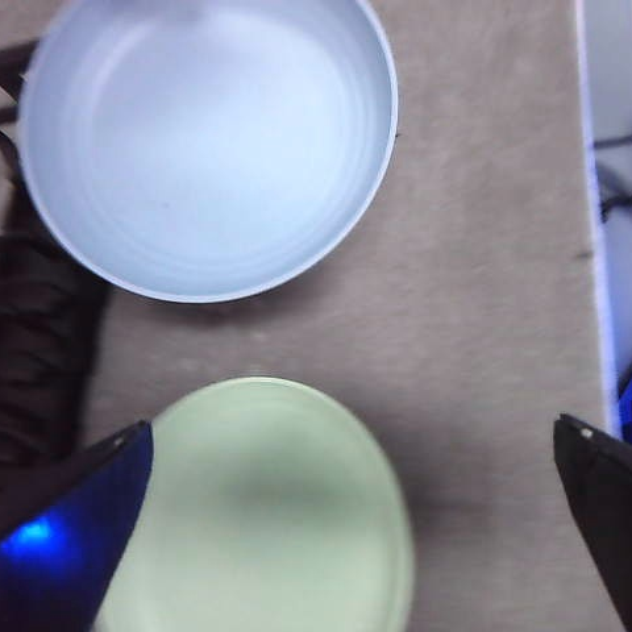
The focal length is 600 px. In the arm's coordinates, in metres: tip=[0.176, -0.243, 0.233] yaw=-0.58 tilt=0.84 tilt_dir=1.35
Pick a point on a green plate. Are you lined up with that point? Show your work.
Green plate: pixel (273, 527)
Where the gripper would land, going straight down: (510, 520)
Offset right in the picture ~ -0.141 m
Offset up in the picture ~ 0.002 m
Picture right, in the arm's axes = (cos(yaw), sin(yaw)) = (cos(-0.58), sin(-0.58)) = (0.836, -0.548)
Picture up, in the arm's axes = (-sin(yaw), cos(yaw)) = (0.548, 0.836)
Move = offset right * picture right + offset up * picture up = -0.141 * (0.836, -0.548) + 0.002 * (0.548, 0.836) = (-0.117, 0.079) m
Goal = tip + move = (0.176, -0.243) + (-0.117, 0.079) = (0.059, -0.164) m
Length of the move = sqrt((-0.117)**2 + 0.079**2) = 0.141 m
Lined up (within 0.02 m)? 0.141 >= 0.02, so no
